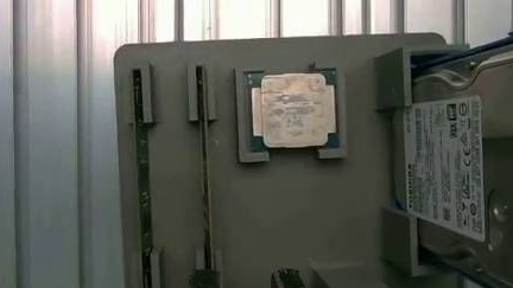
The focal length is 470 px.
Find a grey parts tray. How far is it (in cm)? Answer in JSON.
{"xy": [291, 194], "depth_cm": 28.7}
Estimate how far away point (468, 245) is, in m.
0.207
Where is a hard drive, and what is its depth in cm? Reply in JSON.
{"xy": [494, 132], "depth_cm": 18.5}
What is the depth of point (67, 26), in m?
0.291
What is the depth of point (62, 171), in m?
0.290
